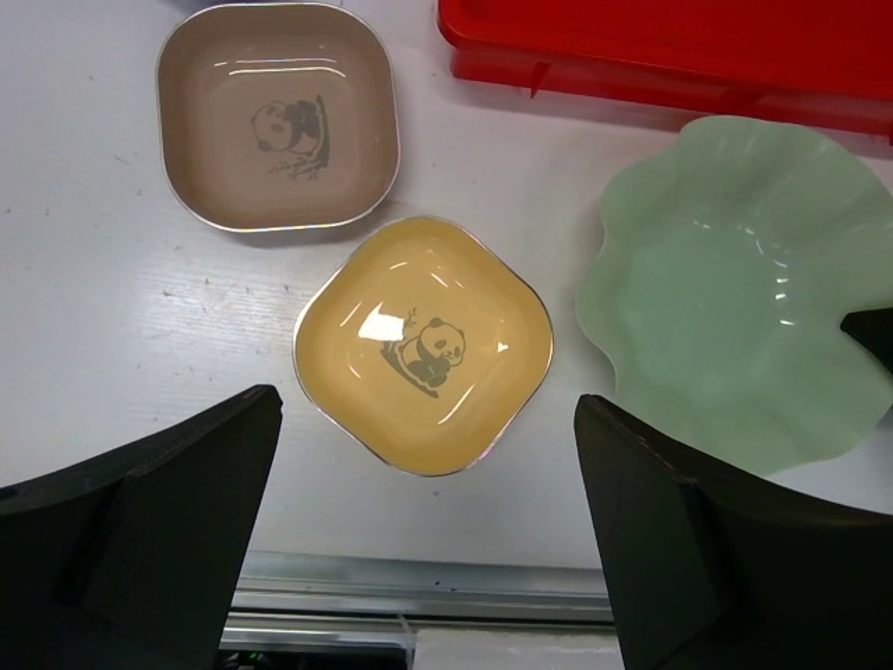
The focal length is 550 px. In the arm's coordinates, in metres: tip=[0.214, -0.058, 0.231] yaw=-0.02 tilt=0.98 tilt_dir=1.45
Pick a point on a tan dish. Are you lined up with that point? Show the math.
Tan dish: pixel (423, 345)
Spot straight below the gripper: (387, 392)
Offset right in the picture ≈ 0.023 m
Offset up in the picture ≈ 0.031 m
Picture right, in the arm's axes = (cos(yaw), sin(yaw)) = (cos(-0.02), sin(-0.02)) = (1.000, -0.020)
Picture up, in the arm's axes = (-sin(yaw), cos(yaw)) = (0.020, 1.000)
Move = offset right × picture right + offset up × picture up = 0.023 × (1.000, -0.020) + 0.031 × (0.020, 1.000) = (0.024, 0.031) m
Target = tip + move = (0.214, -0.058) + (0.024, 0.031) = (0.238, -0.027) m
Length of the move = √(0.024² + 0.031²) = 0.039 m
Lined up (within 0.02 m)? 0.039 ≥ 0.02, so no
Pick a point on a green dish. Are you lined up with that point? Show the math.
Green dish: pixel (748, 236)
Spot straight below the gripper: (387, 392)
Offset right in the picture ≈ 0.266 m
Offset up in the picture ≈ 0.118 m
Picture right, in the arm's axes = (cos(yaw), sin(yaw)) = (cos(-0.02), sin(-0.02)) = (1.000, -0.020)
Picture up, in the arm's axes = (-sin(yaw), cos(yaw)) = (0.020, 1.000)
Move = offset right × picture right + offset up × picture up = 0.266 × (1.000, -0.020) + 0.118 × (0.020, 1.000) = (0.268, 0.113) m
Target = tip + move = (0.214, -0.058) + (0.268, 0.113) = (0.482, 0.055) m
Length of the move = √(0.268² + 0.113²) = 0.291 m
Lined up (within 0.02 m)? 0.291 ≥ 0.02, so no
